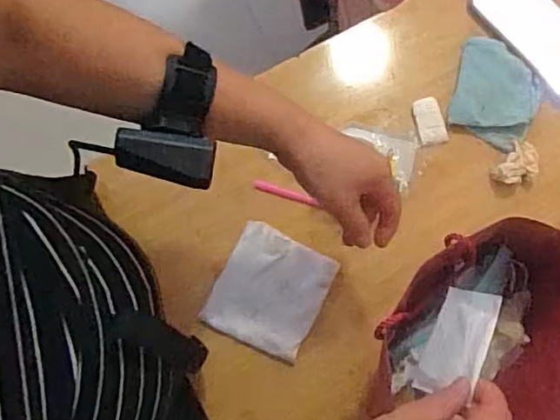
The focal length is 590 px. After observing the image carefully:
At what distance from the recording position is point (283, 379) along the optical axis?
0.589 meters

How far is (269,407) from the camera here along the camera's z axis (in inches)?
22.75

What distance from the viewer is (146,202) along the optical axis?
64.8cm

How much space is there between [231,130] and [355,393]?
30.3 cm

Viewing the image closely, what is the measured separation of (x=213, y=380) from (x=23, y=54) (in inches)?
13.87

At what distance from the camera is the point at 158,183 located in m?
0.654

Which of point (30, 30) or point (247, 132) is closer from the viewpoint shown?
point (30, 30)

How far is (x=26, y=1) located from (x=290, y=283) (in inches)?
14.42

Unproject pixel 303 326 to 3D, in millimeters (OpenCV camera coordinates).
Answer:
(24, 118, 605)

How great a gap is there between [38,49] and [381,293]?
403 millimetres

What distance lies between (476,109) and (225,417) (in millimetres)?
419

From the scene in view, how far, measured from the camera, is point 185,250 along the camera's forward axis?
0.632 m

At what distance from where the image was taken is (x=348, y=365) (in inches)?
23.24

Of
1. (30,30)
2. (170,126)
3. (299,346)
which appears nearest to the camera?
(30,30)

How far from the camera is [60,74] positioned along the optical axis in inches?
15.39

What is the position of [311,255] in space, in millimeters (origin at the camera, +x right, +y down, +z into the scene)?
(34, 47, 621)

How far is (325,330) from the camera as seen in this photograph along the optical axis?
60.7 centimetres

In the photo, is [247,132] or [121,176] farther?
[121,176]

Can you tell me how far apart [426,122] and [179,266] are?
31.2 cm

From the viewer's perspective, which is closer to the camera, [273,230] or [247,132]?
[247,132]

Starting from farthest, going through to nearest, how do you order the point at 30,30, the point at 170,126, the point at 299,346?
the point at 299,346 → the point at 170,126 → the point at 30,30

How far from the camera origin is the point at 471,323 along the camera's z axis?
17.31 inches

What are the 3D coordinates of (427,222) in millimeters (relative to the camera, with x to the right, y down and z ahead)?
(162, 13, 642)
